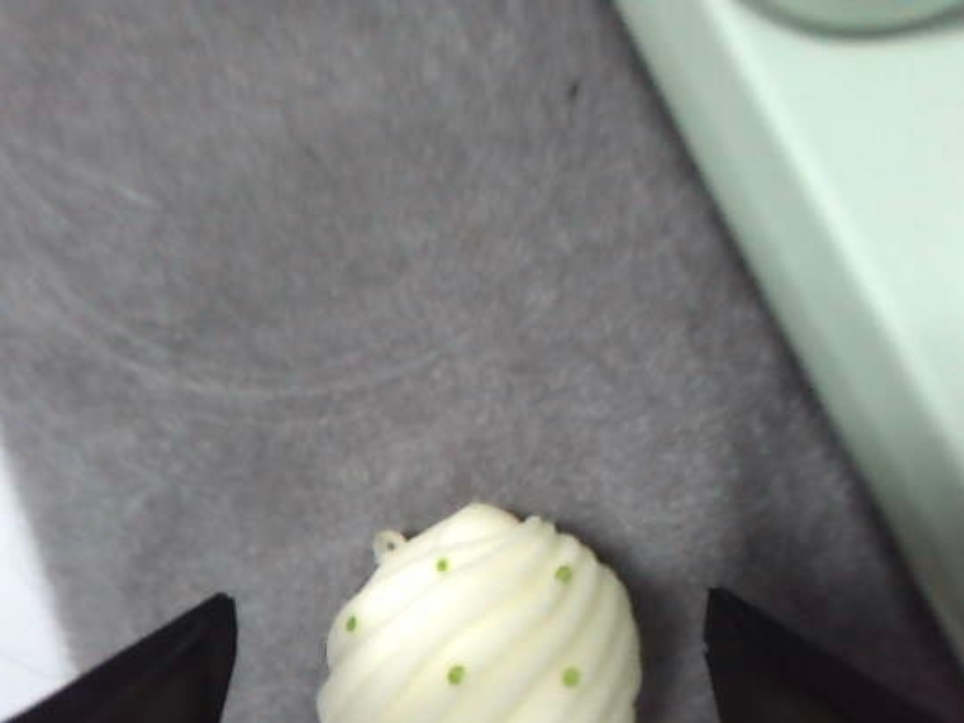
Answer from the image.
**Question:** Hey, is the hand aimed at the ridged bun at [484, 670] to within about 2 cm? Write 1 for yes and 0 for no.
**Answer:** 1

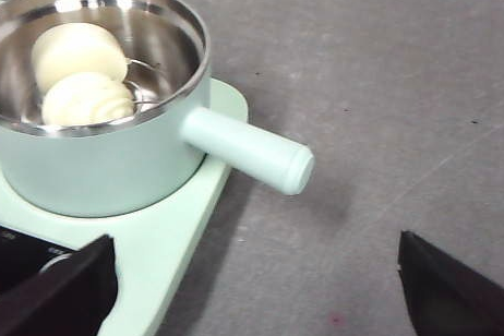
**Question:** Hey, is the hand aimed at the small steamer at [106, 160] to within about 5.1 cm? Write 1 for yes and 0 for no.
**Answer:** 0

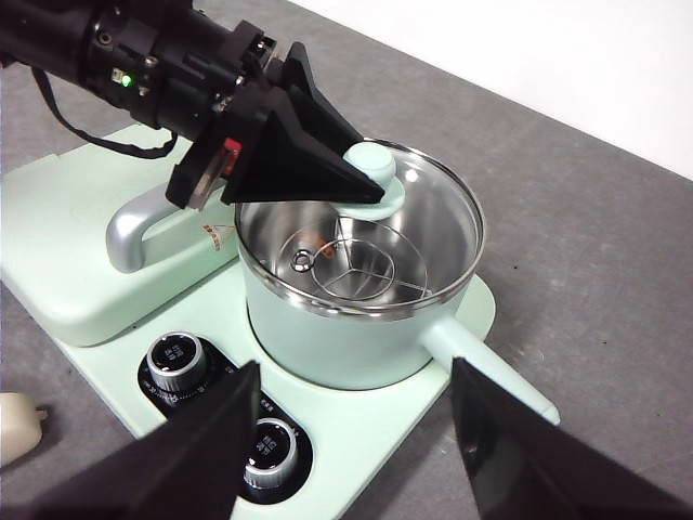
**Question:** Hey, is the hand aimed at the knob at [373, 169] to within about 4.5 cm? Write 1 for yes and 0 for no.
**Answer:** 1

